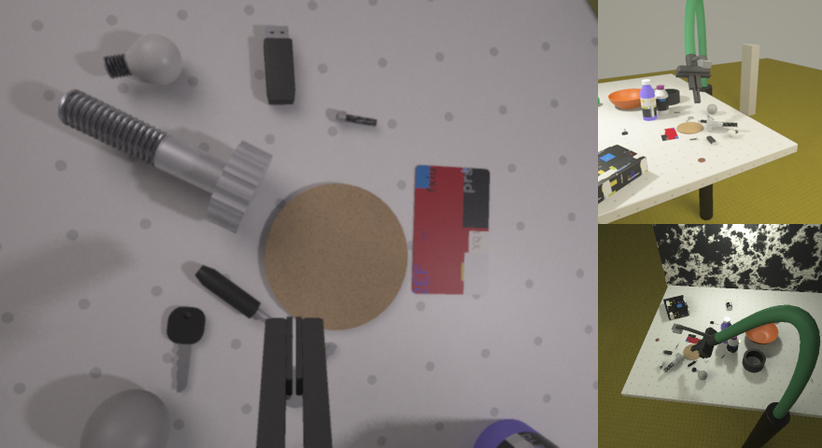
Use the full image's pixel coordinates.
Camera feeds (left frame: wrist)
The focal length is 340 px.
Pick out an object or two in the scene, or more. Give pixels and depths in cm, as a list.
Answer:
- card (450, 231): 23.0 cm
- key (184, 338): 20.3 cm
- ball (128, 422): 16.7 cm
- plug (230, 293): 19.9 cm
- coaster (336, 256): 21.6 cm
- bolt (174, 156): 17.4 cm

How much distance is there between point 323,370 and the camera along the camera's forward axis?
0.364 ft

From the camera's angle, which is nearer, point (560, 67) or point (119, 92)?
point (119, 92)

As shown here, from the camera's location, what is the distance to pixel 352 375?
0.221 metres

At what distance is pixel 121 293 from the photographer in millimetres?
202

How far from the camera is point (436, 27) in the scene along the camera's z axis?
0.758ft

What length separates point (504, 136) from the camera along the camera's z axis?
23.7 cm

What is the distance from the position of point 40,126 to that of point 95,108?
0.172 ft

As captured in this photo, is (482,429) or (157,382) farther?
(482,429)

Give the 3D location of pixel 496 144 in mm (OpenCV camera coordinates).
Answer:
(137, -55, 236)

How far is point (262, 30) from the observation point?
0.705 ft

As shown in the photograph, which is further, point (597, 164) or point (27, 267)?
point (597, 164)

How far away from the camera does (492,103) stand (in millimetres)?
236

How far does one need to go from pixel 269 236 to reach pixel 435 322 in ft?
0.412

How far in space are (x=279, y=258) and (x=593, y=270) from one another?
0.744ft

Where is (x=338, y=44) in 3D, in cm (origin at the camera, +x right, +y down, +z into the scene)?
(2.6, -11.7, 22.1)

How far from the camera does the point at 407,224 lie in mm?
227

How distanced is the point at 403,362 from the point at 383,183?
11.9 cm
